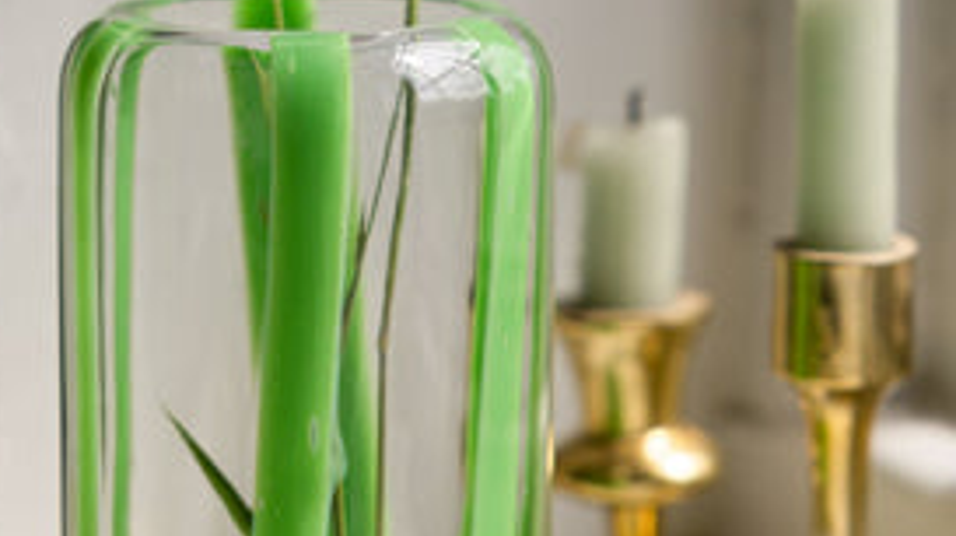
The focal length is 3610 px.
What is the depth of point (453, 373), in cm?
82.6
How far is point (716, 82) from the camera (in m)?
1.023
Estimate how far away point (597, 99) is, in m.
1.009
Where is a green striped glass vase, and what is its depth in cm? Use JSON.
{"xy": [306, 429], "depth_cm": 78.9}
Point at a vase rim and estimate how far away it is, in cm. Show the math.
Position in the image: (351, 22)
Endpoints: (103, 15), (513, 15)
Apparent span = 513 − 103 = 410 px
Real span ≈ 9.7 cm
Distance from the camera = focal length × real span / apparent span = 3610 × 9.7 / 410 = 85.4 cm
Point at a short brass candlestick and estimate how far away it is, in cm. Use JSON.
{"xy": [635, 495], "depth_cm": 93.8}
